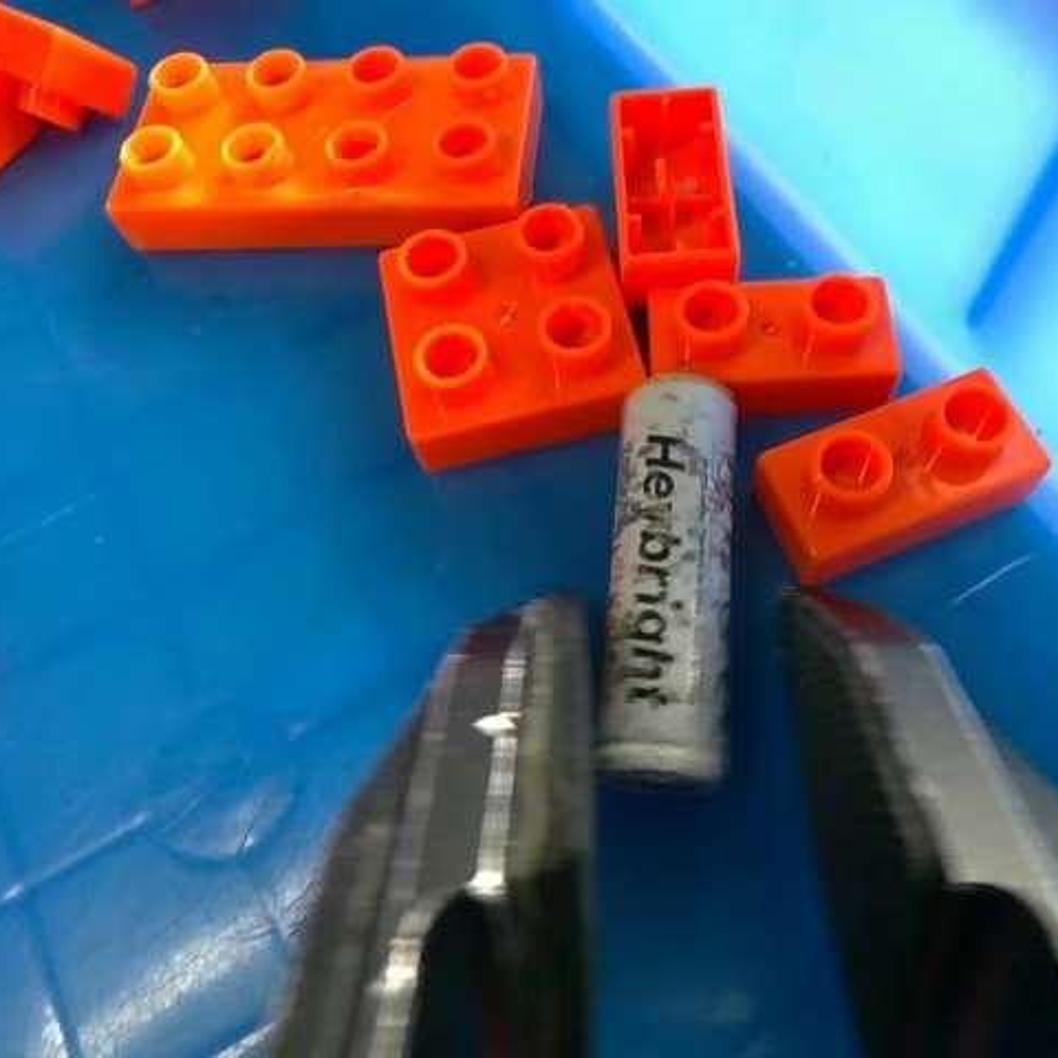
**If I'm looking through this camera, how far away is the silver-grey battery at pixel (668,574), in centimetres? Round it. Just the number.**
9

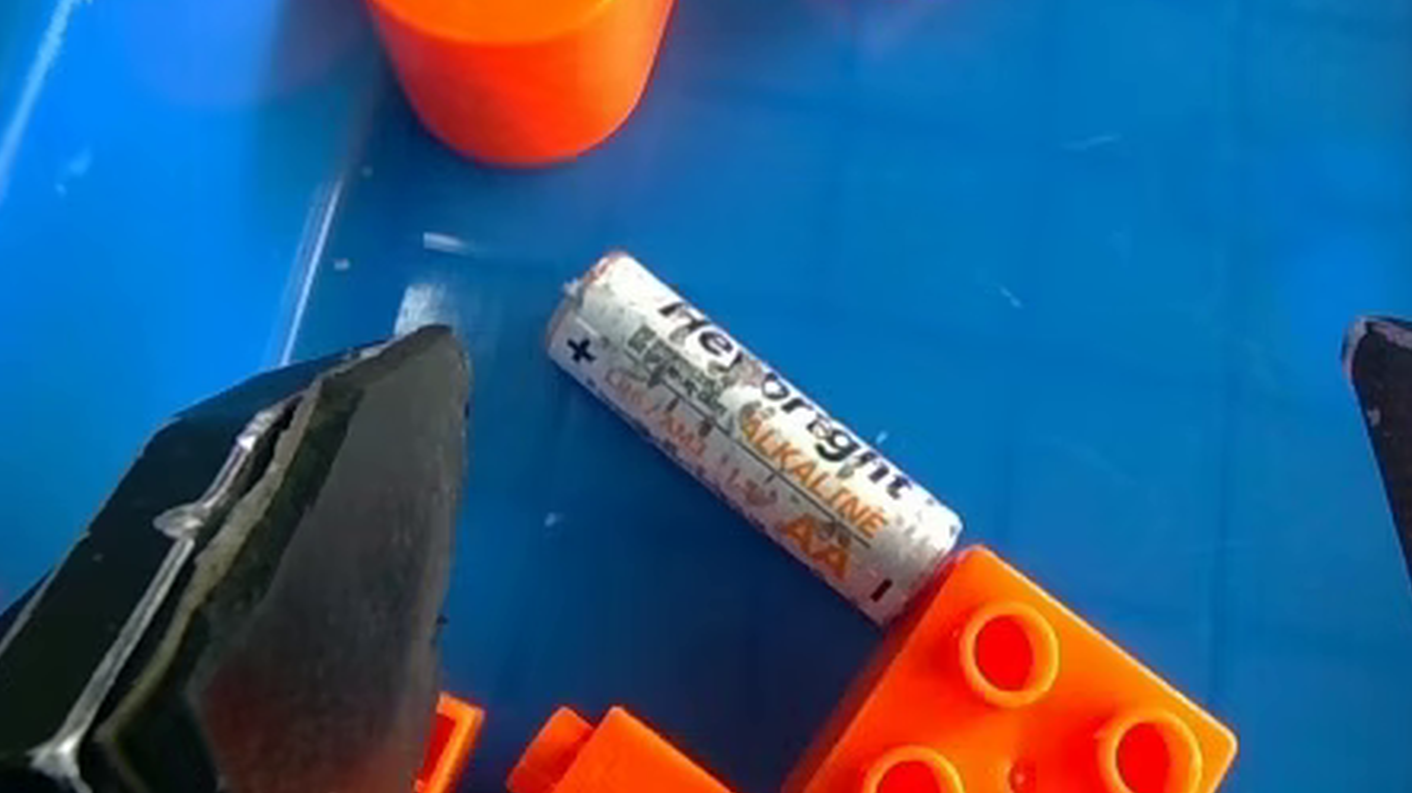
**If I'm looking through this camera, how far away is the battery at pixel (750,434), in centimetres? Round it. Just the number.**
13

